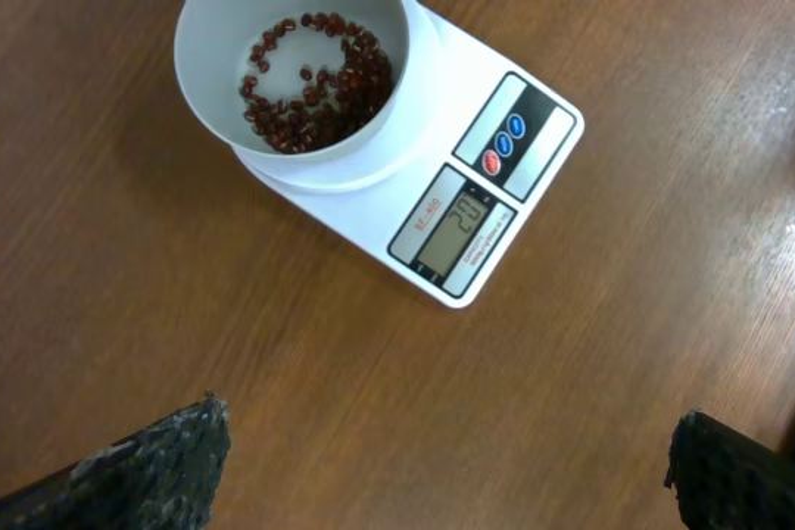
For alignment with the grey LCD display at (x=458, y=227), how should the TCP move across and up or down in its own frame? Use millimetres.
right by 1 millimetre, then down by 38 millimetres
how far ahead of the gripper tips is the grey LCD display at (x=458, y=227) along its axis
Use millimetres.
208 millimetres
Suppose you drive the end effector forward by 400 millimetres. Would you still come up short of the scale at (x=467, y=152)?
no
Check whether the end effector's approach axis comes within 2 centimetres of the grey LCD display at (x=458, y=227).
no
